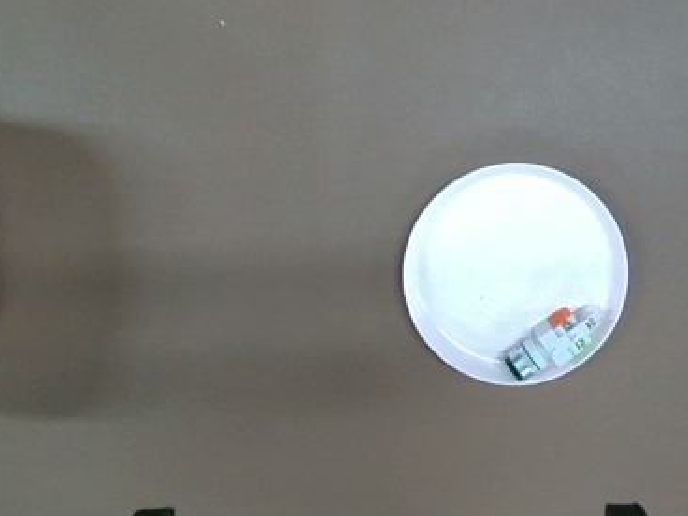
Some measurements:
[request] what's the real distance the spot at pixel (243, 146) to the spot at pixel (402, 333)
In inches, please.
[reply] 8.1
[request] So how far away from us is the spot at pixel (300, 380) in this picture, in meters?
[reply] 0.638
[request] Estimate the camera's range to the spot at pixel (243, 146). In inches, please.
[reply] 24.4
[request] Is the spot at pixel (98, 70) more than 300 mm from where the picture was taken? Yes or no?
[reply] yes
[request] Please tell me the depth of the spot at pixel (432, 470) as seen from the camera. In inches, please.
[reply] 24.8
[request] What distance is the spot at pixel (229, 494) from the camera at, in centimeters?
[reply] 66.2
